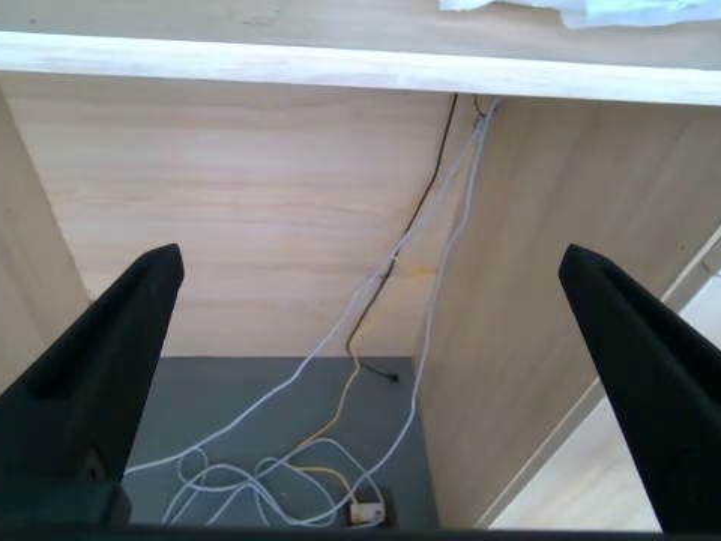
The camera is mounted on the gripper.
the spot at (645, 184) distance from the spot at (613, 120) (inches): 3.2
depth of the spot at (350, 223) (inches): 35.4
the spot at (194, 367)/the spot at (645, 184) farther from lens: spot at (194, 367)
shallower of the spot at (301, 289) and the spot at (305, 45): spot at (305, 45)
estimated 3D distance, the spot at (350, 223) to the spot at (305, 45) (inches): 25.5
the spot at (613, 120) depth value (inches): 19.2
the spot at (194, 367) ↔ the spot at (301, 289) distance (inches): 13.1
